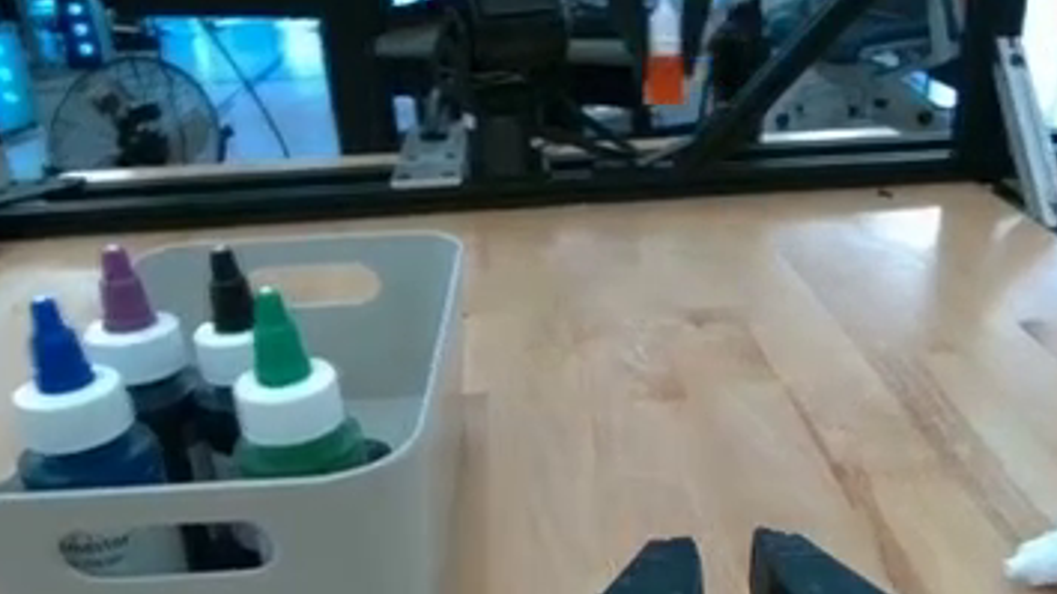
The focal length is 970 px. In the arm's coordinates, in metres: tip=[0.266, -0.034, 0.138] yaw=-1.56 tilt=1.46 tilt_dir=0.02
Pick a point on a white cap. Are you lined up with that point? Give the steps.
White cap: pixel (70, 422)
Spot straight below the gripper: below the image
Gap right in the image ≈ -0.159 m
Gap up in the image ≈ 0.132 m
Image right, in the arm's axes = (cos(yaw), sin(yaw)) = (cos(-1.56), sin(-1.56)) = (0.011, -1.000)
Image up, in the arm's axes = (-sin(yaw), cos(yaw)) = (1.000, 0.011)
Move = gap right × image right + gap up × image up = -0.159 × (0.011, -1.000) + 0.132 × (1.000, 0.011) = (0.130, 0.160) m
New position = tip + move = (0.266, -0.034) + (0.130, 0.160) = (0.396, 0.126) m
Distance to move = √(0.130² + 0.160²) = 0.206 m
Lined up (within 0.02 m)? 0.206 ≥ 0.02, so no
